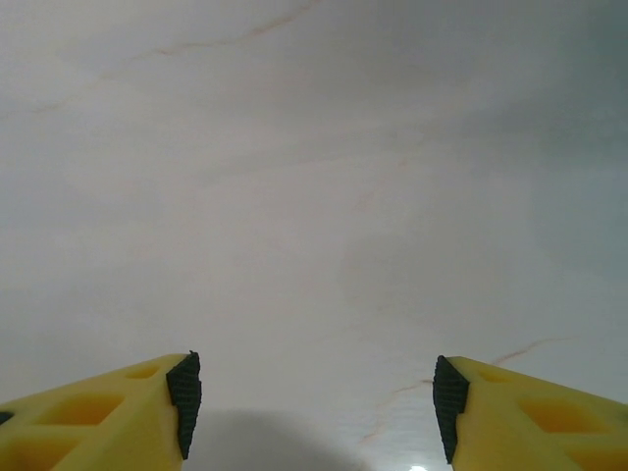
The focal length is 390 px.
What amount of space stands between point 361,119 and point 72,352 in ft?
0.698

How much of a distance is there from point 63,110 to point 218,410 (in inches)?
7.22

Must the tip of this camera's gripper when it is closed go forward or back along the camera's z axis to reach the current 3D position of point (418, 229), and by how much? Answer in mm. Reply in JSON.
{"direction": "forward", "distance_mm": 63}

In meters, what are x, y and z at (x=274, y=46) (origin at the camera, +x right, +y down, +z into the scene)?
(-0.017, -0.083, 0.169)

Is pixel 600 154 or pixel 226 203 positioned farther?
pixel 226 203

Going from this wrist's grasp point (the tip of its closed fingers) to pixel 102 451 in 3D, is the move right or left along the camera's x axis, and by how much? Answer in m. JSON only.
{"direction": "left", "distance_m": 0.031}

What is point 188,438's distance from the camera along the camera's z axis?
0.088 metres

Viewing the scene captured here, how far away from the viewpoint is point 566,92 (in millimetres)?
136

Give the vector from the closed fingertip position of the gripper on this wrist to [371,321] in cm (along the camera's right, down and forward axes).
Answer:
(2.4, 0.4, 7.3)

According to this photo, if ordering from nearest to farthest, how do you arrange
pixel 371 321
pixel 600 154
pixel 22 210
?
pixel 600 154, pixel 371 321, pixel 22 210

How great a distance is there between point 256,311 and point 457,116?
0.123 m

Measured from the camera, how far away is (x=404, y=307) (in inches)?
6.39

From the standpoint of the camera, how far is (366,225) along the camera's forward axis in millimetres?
164

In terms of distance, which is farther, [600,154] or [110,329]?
[110,329]

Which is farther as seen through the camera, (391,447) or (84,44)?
(84,44)

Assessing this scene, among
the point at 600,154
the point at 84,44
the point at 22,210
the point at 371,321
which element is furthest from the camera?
the point at 22,210

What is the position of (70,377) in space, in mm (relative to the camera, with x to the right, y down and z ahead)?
(-144, 84, 227)

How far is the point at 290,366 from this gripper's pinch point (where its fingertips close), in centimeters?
9.3

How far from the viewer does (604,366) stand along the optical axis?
141 millimetres

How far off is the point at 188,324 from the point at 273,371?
51mm

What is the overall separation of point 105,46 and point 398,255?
0.183m

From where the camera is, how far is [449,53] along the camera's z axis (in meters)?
0.147

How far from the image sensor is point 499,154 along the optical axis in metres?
0.145

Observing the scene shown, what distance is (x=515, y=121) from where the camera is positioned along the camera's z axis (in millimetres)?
142

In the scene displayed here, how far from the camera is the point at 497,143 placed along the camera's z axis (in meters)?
0.145

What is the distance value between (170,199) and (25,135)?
0.108 meters

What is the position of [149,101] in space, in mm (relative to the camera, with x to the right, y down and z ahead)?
(-82, -68, 193)
